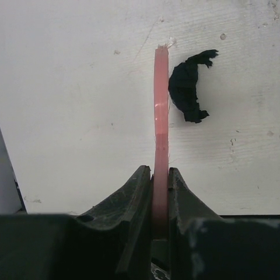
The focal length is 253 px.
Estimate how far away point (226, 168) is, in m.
0.343
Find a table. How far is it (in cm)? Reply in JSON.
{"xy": [69, 88], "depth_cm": 36.3}
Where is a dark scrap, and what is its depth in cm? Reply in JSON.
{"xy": [188, 88], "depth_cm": 31.6}
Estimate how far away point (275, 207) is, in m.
0.343
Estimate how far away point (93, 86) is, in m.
0.354
